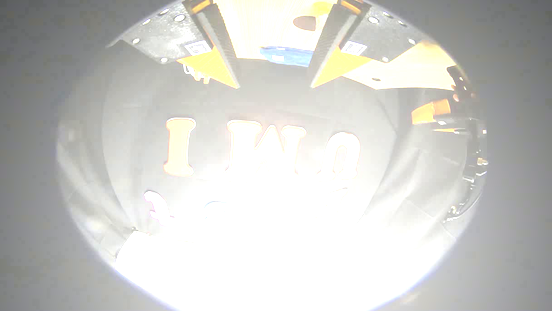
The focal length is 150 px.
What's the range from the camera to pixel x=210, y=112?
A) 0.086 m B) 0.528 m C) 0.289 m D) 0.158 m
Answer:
B
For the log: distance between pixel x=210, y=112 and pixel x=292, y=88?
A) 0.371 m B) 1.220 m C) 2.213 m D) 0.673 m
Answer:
A
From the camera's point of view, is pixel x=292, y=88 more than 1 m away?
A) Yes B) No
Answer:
B
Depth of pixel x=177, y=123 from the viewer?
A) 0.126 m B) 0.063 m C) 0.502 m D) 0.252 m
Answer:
C
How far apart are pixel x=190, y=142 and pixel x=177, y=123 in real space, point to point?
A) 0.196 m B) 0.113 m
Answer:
B
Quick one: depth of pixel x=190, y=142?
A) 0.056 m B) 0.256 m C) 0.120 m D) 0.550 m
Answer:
D
